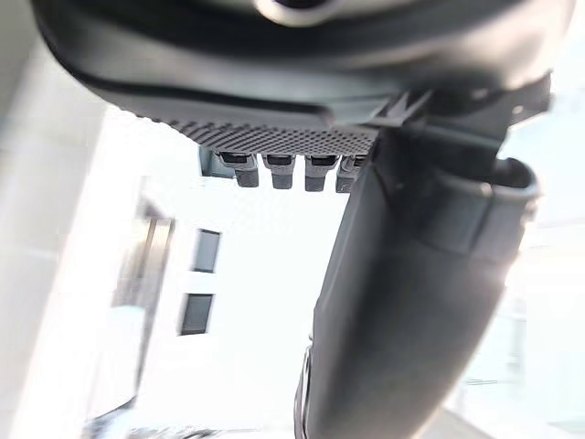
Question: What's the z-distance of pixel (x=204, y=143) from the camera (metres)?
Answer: 0.093 metres

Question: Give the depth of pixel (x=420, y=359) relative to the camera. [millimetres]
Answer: 56 millimetres

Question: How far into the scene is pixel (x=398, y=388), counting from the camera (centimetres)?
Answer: 6.1 centimetres

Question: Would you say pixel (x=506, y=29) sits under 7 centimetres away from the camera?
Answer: yes

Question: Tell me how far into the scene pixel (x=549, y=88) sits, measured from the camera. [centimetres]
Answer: 4.6 centimetres

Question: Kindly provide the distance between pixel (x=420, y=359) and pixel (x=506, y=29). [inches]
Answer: 2.3 inches

